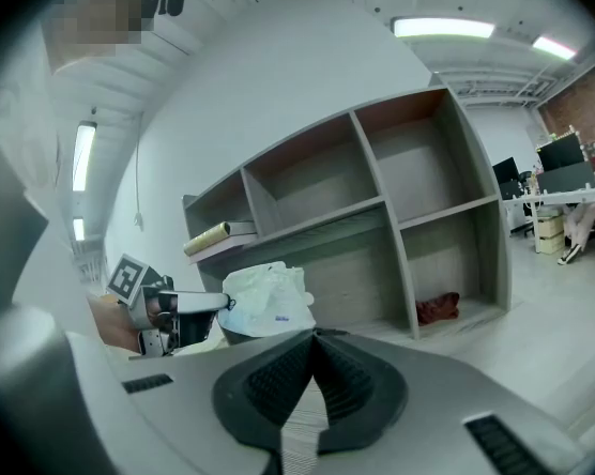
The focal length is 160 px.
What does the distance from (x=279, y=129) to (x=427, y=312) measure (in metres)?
0.74

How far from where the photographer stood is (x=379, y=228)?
0.42m

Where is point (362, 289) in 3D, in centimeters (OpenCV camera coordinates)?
(19.6, 15.7, 44.9)

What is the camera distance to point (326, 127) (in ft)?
1.16

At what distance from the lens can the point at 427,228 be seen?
0.36 meters

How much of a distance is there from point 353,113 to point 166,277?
1.615ft

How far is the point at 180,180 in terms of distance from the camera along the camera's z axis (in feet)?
2.67

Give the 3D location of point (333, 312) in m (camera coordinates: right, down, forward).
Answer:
(0.116, 0.250, 0.491)

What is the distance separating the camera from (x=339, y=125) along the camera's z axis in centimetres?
35.1

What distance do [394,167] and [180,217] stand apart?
104.8cm

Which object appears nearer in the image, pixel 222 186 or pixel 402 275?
pixel 402 275

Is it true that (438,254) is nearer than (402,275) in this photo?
No

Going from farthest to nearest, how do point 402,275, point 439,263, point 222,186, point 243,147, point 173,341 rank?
point 243,147, point 222,186, point 439,263, point 402,275, point 173,341

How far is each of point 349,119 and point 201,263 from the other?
64.9 centimetres

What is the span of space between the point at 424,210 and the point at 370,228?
16.2cm

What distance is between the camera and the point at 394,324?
1.226 feet

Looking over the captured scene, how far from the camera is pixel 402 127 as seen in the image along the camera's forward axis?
1.193 ft

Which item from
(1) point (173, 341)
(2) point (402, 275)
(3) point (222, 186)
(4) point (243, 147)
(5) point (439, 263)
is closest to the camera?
(1) point (173, 341)

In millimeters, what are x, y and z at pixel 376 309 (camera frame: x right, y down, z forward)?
(241, 223, 434)

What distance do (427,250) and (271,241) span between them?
442 mm

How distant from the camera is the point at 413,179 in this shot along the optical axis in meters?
0.37

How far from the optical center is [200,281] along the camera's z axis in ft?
2.67

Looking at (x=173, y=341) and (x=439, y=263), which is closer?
(x=173, y=341)
